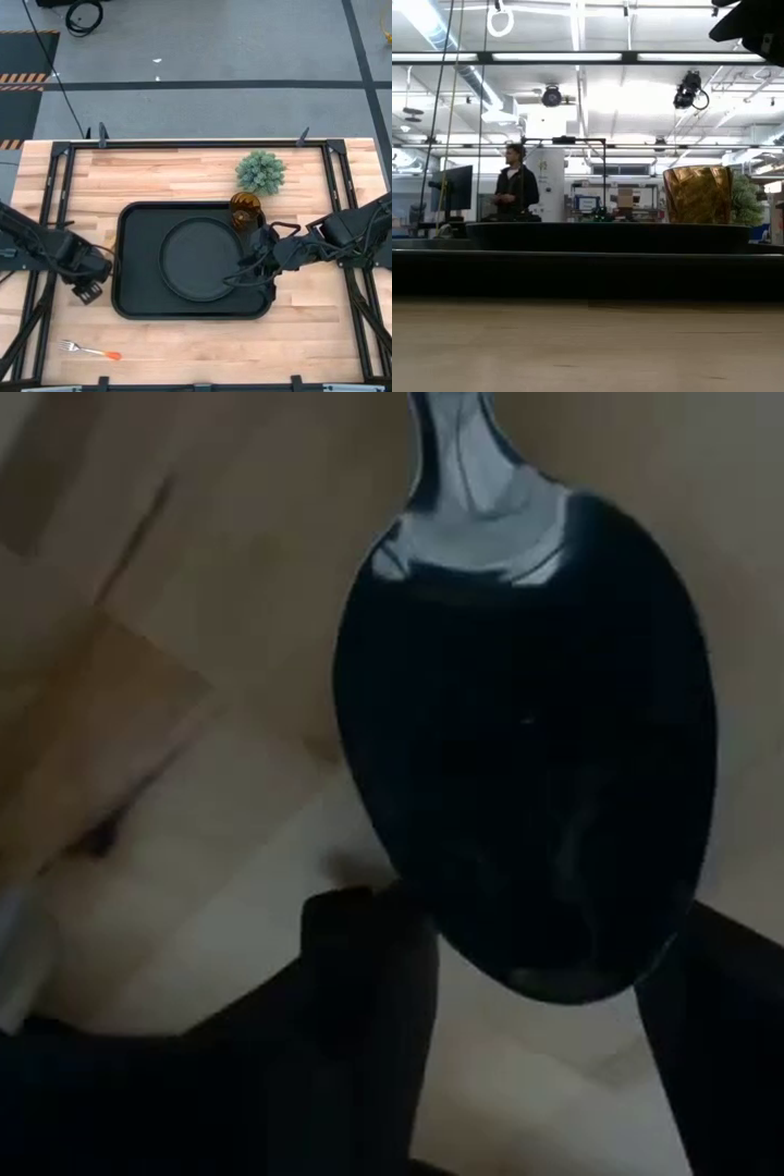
The distance from the fingertips to the spoon at (523,765) is 4 centimeters.
